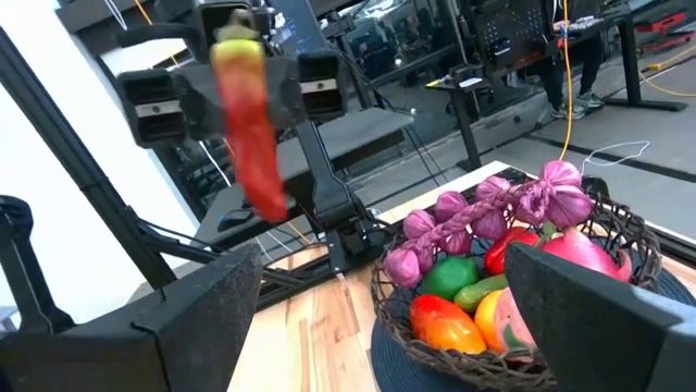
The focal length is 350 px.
For a straight-on approach to the red-orange mango seen at (445, 320), shift the end effector 8.9 cm right and 21.1 cm down.
The depth at the red-orange mango seen at (445, 320) is 38.9 cm.
